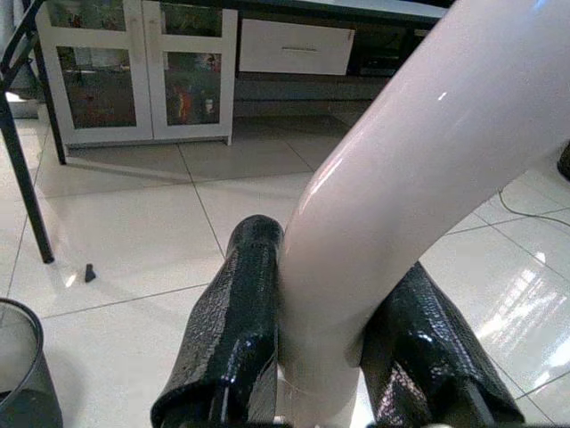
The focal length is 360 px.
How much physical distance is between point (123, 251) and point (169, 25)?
73.6 centimetres

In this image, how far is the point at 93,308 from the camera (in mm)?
800

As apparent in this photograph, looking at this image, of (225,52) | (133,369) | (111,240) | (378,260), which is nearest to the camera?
(378,260)

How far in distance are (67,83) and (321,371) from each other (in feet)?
4.416

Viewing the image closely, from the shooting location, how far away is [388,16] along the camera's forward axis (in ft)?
2.844

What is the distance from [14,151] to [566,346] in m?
1.345

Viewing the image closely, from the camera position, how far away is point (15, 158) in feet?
2.423

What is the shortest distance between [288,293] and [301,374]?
0.078ft

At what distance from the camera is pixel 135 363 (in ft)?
2.360

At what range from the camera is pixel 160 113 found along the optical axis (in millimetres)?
1305

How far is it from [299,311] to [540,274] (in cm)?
129.7

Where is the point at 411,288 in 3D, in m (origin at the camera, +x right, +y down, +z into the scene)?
(0.022, 0.014, 0.062)

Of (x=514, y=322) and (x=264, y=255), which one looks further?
(x=514, y=322)

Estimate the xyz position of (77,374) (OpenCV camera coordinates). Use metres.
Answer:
(-0.395, 0.318, 0.689)

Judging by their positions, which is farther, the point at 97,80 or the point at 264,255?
the point at 97,80

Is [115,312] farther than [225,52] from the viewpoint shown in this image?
No

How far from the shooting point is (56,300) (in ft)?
2.643

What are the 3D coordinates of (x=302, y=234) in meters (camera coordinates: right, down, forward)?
(0.003, 0.004, 0.062)

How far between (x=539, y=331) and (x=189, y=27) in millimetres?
1348

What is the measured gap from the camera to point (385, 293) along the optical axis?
0.062 m

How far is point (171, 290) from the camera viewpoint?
86.0cm

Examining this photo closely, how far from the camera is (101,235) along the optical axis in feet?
3.168

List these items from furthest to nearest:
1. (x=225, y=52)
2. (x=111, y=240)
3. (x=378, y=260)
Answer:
(x=225, y=52)
(x=111, y=240)
(x=378, y=260)
